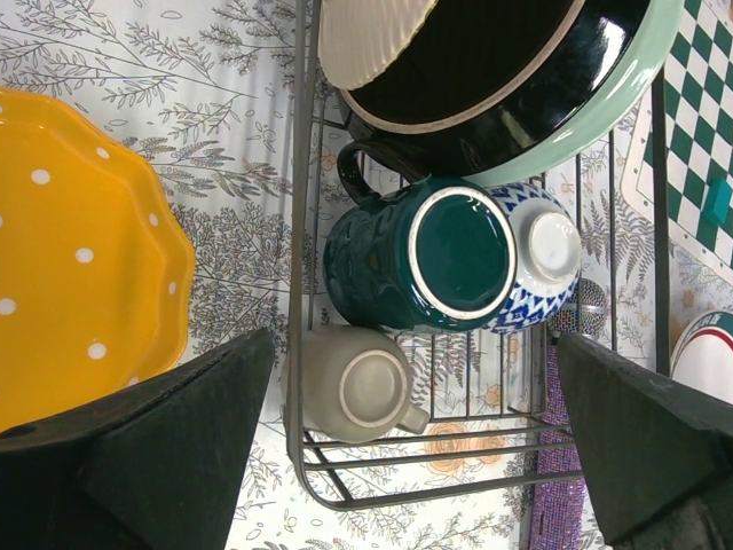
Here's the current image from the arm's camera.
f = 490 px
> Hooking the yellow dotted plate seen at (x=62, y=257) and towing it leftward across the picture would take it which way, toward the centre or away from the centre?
away from the centre
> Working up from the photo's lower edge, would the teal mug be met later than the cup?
yes
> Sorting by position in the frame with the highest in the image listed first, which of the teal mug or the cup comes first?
the teal mug
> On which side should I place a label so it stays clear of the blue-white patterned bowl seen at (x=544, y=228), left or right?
left
